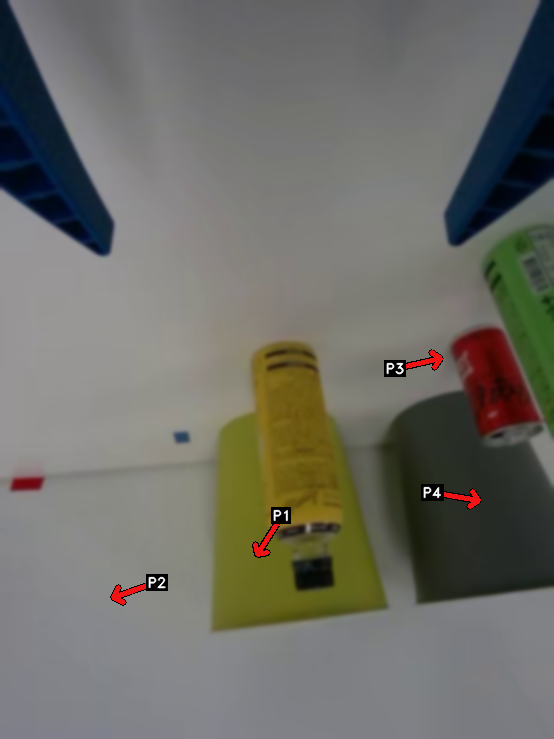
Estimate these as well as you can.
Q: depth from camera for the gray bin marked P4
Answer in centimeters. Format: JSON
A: {"value_cm": 48.7}
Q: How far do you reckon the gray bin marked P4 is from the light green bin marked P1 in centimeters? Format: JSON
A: {"value_cm": 24.3}
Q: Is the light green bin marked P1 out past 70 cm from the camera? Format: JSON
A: {"value": false}
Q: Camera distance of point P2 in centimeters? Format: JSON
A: {"value_cm": 58.6}
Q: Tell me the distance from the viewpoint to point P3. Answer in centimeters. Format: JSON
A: {"value_cm": 47.8}
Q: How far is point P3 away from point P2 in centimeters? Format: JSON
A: {"value_cm": 50.7}
